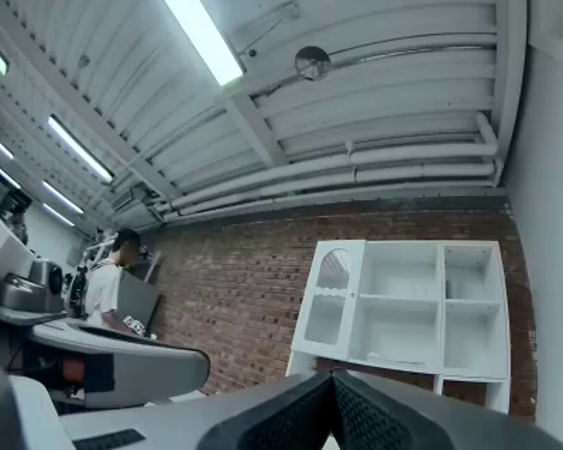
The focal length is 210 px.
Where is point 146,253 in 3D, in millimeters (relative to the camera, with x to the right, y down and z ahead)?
(-1976, 340, 2967)

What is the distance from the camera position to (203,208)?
258.6 cm

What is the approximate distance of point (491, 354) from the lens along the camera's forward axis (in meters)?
0.537

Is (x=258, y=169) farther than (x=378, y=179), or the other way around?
(x=258, y=169)

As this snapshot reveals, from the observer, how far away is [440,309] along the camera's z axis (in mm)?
693

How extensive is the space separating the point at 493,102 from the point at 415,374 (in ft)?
6.175

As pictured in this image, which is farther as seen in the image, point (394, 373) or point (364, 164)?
point (364, 164)

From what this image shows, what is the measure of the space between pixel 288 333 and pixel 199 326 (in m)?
0.952

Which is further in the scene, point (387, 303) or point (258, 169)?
point (258, 169)

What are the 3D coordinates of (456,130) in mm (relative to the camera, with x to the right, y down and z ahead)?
(1273, -801, 1254)

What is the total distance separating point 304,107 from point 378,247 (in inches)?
50.65

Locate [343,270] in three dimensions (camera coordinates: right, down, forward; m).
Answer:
(0.324, 0.236, 1.070)

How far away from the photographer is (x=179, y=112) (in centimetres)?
209.0

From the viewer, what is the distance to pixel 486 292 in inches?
28.86

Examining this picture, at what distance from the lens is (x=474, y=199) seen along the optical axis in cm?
120.2

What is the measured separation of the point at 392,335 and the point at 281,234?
1.295 meters

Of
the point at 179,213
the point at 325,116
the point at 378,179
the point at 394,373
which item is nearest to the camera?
the point at 394,373

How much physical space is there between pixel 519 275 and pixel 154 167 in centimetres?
403.4

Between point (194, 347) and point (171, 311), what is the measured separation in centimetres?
64.4

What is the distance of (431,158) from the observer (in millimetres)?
1247

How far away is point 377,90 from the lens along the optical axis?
4.432 ft

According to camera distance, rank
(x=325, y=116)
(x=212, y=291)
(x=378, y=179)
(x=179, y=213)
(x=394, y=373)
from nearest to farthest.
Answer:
(x=394, y=373)
(x=378, y=179)
(x=325, y=116)
(x=212, y=291)
(x=179, y=213)

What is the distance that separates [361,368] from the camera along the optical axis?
95.5 cm
